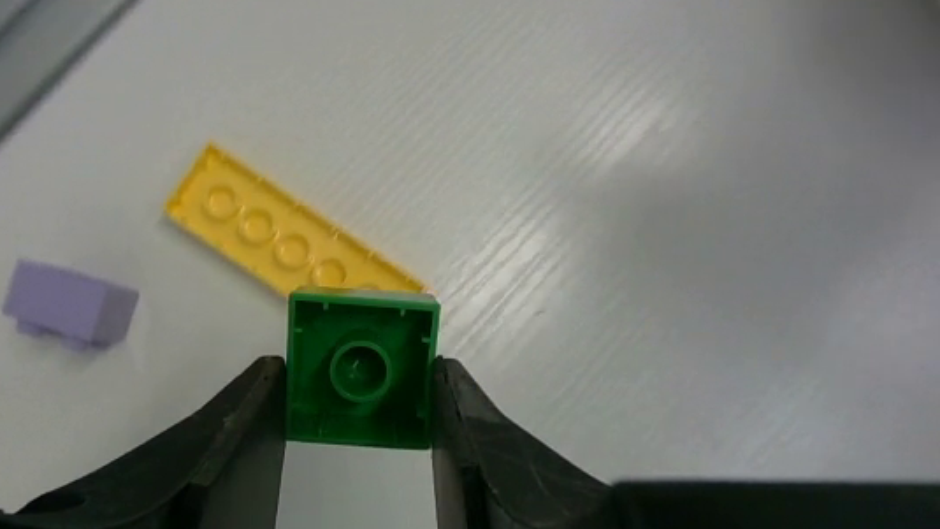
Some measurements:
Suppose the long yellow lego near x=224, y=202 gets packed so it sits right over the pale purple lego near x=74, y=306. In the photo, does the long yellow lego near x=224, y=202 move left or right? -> left
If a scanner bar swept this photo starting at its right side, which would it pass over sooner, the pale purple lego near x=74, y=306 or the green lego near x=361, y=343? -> the green lego
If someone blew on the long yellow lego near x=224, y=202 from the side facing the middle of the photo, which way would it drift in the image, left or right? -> left
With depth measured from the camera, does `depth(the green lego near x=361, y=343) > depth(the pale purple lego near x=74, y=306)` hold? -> no
